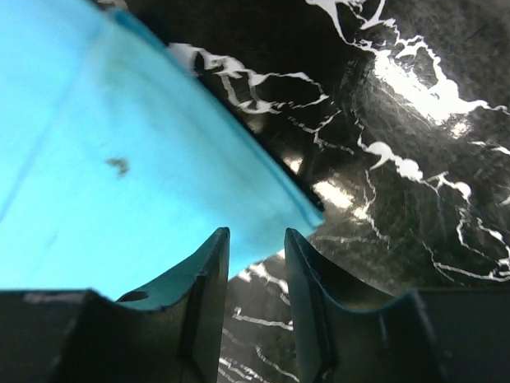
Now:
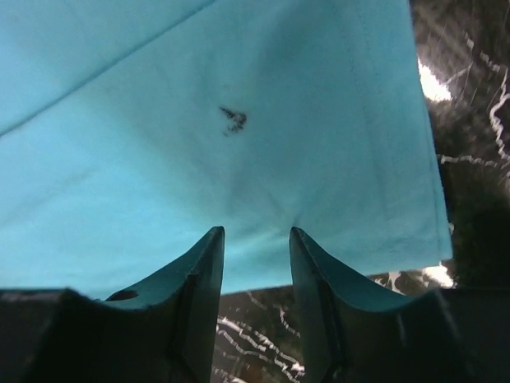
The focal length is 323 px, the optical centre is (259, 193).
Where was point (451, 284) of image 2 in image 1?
hidden
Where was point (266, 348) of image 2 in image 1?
[251, 378]
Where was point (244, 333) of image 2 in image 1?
[232, 366]
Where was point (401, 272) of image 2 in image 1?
hidden
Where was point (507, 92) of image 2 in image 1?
[368, 199]
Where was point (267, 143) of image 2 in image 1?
hidden
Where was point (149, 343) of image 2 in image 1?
on the gripper
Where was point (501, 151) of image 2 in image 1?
[378, 233]
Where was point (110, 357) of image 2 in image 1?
on the gripper
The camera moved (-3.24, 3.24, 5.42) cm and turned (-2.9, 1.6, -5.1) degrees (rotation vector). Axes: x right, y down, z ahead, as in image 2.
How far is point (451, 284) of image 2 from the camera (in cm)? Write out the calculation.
Match in image 1: hidden, so can't triangulate
Depth ≈ 15.7 cm
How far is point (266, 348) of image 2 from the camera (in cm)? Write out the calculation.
Match in image 1: (251, 378)
Lens distortion: small
Corrected for the turn = (251, 378) rotated by (2.9, -1.6, 5.1) degrees = (227, 355)
Disparity in x = 227 - 266 = -39 px
Pixels from centre = 227 - 259 = -32 px
Depth = (focal length * move right - pixels from centre * move ahead) / disparity = (323 * (-3.24) - (-32) * 5.42) / (-39) = (-1046.52 - (-173.44)) / (-39) = -873.08 / (-39) = 22.4 cm
